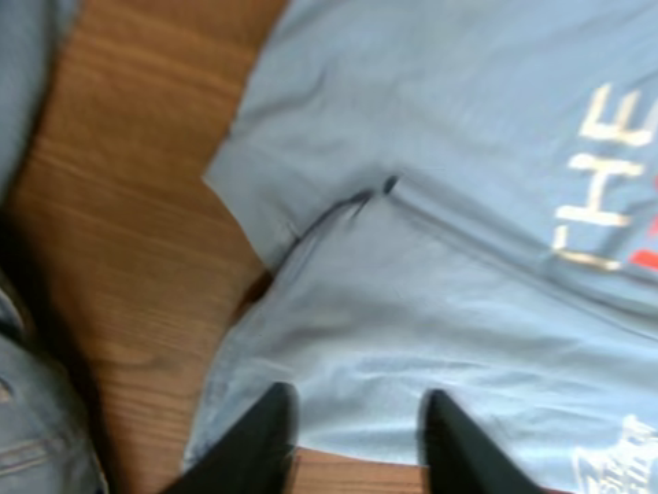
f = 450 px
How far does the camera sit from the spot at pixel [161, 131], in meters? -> 0.206 meters
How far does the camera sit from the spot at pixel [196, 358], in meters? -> 0.242 meters
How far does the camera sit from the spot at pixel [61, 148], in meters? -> 0.211 meters
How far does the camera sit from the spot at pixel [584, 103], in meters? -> 0.195 meters
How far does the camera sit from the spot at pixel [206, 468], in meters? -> 0.061 meters
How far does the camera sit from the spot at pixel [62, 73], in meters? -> 0.201 meters
